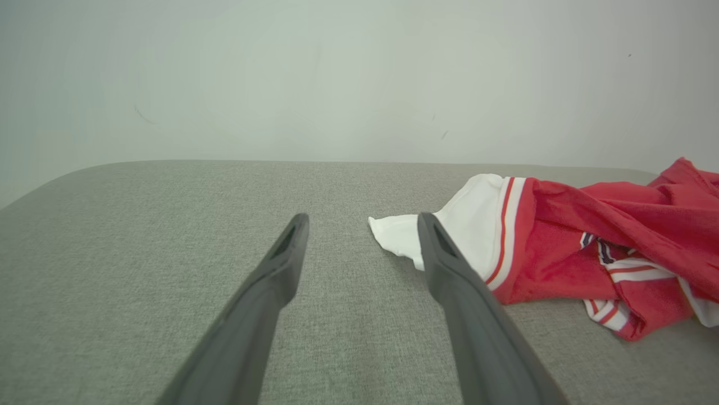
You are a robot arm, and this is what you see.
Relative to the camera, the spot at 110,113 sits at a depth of forty-five centimetres.
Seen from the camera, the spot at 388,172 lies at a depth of thirty-six centimetres.
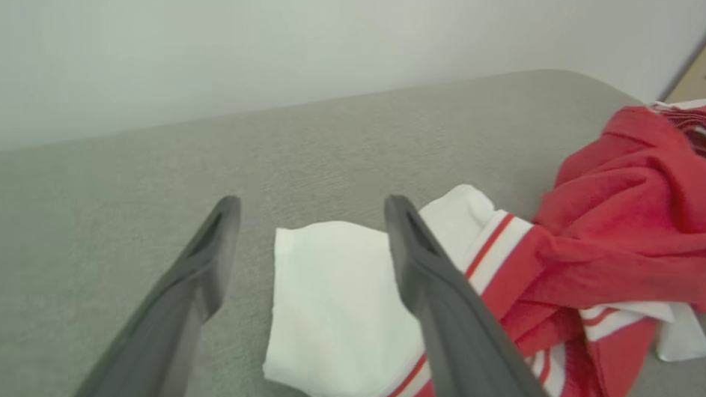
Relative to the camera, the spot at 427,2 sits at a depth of fifty-two centimetres.
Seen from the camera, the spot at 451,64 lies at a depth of sixty-one centimetres.
